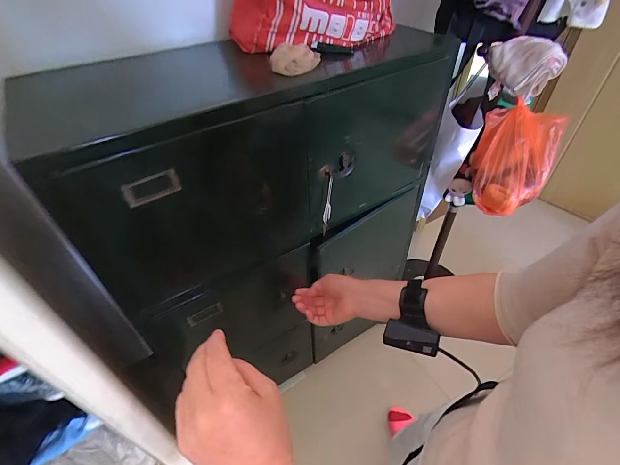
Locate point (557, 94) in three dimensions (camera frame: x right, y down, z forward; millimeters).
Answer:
(1253, -699, 1689)

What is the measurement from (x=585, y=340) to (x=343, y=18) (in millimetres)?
762

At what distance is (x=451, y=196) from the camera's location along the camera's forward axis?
1.19m

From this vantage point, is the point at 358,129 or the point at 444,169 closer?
the point at 358,129

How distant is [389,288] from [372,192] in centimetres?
90.1

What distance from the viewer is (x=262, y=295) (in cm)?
91.0

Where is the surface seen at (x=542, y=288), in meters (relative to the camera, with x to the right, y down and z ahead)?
(0.247, 0.059, 0.354)

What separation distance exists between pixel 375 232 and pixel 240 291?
503 millimetres

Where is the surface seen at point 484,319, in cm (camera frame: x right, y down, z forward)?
(22.4, 11.2, 43.0)

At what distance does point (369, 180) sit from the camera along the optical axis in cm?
129.1

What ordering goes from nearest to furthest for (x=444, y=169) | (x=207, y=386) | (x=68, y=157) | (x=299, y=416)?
(x=207, y=386), (x=68, y=157), (x=444, y=169), (x=299, y=416)

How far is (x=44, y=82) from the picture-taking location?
737 mm

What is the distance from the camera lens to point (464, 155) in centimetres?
103.0

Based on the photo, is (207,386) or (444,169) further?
(444,169)

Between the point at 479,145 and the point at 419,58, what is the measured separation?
0.42 meters

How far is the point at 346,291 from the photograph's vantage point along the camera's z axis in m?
0.55

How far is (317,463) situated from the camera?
1514 mm

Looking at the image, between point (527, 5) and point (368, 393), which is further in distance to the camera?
point (368, 393)

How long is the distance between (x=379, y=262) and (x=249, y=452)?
3.394 feet

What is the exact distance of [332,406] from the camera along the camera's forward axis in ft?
5.24

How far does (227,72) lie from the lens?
774 mm

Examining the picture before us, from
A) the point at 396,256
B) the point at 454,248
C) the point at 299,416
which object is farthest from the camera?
the point at 454,248

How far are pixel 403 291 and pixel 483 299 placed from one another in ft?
0.34
